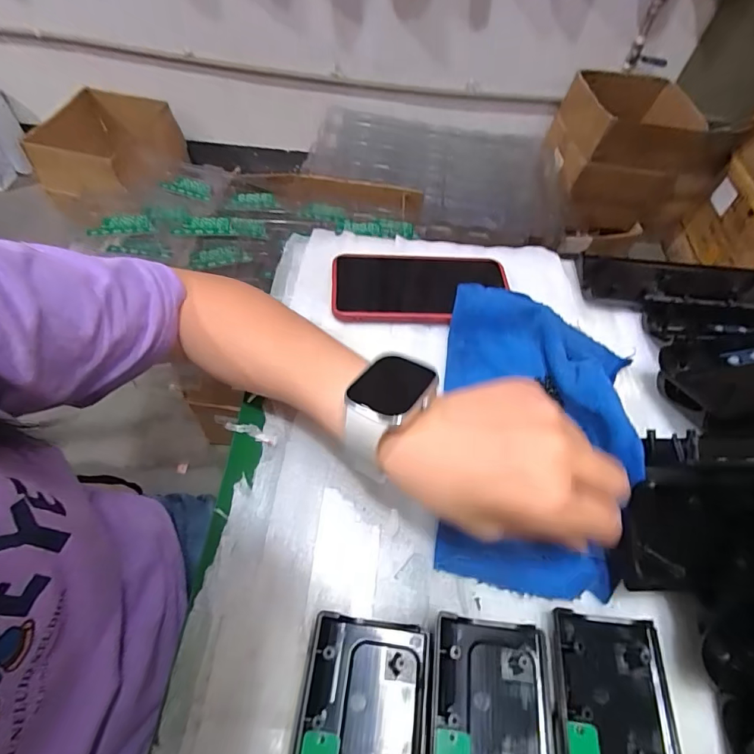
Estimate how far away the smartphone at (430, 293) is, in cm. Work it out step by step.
Edge pixels: (332, 283), (508, 288)
Actual size parallel to the image plane ≈ 16.3 cm
Apparent size = √((508 - 332)² + (288 - 283)²) = 176 px
Focal length ≈ 440 px
Distance from the camera = focal length × actual size / apparent size = 440 × 16.3 / 176 = 40.8 cm
